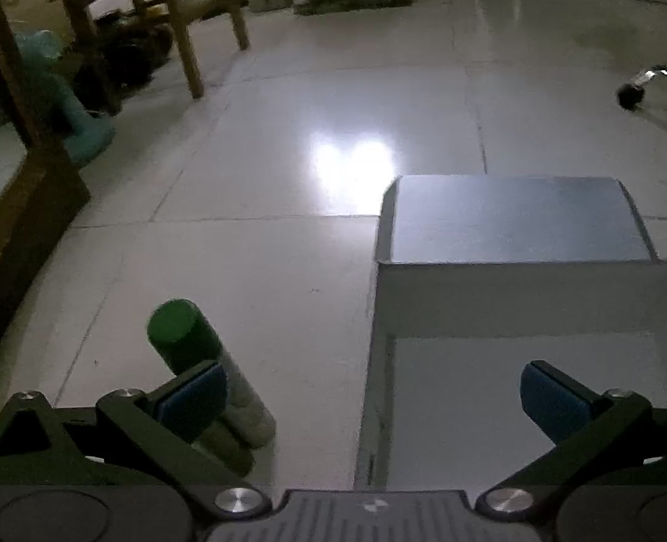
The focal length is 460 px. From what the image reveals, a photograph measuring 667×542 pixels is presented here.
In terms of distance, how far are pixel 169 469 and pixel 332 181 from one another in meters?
0.72

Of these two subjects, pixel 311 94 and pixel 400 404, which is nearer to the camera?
pixel 400 404

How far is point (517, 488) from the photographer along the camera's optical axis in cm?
5.9

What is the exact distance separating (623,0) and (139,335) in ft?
6.54

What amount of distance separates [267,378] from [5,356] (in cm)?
50.8

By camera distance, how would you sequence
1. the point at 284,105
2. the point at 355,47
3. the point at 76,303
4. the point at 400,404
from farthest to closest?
the point at 355,47 > the point at 284,105 > the point at 76,303 > the point at 400,404

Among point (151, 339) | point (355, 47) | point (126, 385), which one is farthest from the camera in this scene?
point (355, 47)

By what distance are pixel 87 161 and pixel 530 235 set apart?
40.89 inches

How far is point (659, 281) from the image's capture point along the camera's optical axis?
1.306 feet

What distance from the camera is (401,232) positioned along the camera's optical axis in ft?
1.97

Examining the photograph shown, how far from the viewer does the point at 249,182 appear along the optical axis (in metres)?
0.81

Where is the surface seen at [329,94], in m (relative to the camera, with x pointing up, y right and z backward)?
(0.404, -0.013, -1.004)

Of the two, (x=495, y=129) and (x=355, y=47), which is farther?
(x=355, y=47)

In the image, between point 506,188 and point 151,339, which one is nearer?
point 151,339

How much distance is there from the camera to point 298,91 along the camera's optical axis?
1.04 m

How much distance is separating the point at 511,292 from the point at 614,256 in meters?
0.19

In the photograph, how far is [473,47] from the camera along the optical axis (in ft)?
3.55

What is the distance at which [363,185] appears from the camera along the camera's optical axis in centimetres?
74.9

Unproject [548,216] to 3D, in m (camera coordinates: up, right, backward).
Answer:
(0.073, 0.290, -0.574)

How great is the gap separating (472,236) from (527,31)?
0.94m

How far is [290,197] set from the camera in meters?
0.76

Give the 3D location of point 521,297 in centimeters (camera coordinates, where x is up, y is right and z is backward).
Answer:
(-2.8, 19.2, -44.6)

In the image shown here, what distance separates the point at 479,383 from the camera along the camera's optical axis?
0.47 metres
